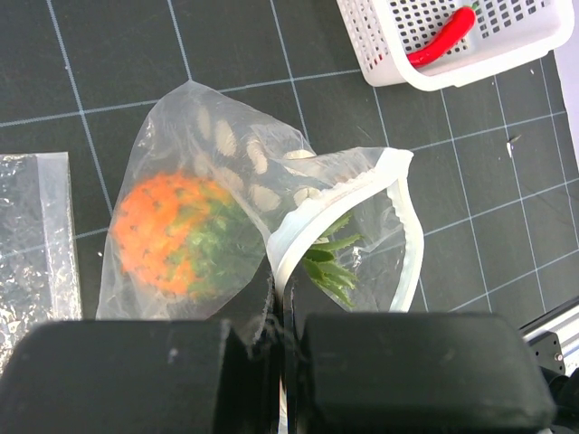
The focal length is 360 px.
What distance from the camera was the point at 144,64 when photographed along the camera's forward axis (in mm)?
339

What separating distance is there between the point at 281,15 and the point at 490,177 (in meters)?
0.350

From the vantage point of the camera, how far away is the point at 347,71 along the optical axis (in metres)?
0.417

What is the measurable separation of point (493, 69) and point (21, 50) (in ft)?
1.467

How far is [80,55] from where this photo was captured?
0.320m

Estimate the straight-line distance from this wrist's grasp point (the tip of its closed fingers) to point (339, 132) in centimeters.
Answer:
29.3

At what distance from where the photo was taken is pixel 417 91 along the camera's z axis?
0.452m

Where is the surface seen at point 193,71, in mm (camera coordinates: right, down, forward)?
(-98, -148, 355)

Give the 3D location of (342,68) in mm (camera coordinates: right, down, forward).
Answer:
(61, -177, 415)

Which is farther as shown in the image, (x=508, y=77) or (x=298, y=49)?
(x=508, y=77)

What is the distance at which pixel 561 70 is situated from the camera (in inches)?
21.66

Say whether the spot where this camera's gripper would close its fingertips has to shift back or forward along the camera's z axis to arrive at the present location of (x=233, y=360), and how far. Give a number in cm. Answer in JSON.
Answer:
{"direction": "back", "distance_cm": 10.9}

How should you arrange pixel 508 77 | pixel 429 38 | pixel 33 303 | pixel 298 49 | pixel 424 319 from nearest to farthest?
pixel 424 319 → pixel 33 303 → pixel 298 49 → pixel 429 38 → pixel 508 77

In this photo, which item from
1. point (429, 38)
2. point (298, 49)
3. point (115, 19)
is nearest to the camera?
point (115, 19)

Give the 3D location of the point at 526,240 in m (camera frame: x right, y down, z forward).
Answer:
(0.346, 0.031, 0.516)

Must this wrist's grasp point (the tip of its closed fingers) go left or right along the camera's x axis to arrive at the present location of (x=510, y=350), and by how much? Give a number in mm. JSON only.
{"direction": "right", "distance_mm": 24}

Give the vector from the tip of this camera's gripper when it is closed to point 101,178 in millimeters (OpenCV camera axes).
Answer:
(-170, -55, 174)

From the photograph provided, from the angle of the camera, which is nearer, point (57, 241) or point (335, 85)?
point (57, 241)

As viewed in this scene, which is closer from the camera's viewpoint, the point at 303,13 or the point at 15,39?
the point at 15,39

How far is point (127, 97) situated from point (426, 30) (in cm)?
37.2

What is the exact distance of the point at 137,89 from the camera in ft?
1.104

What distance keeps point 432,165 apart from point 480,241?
0.129 metres

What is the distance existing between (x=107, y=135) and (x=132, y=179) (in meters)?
0.047

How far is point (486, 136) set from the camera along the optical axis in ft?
1.616

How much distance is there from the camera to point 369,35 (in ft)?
1.220

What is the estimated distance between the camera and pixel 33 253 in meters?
0.302
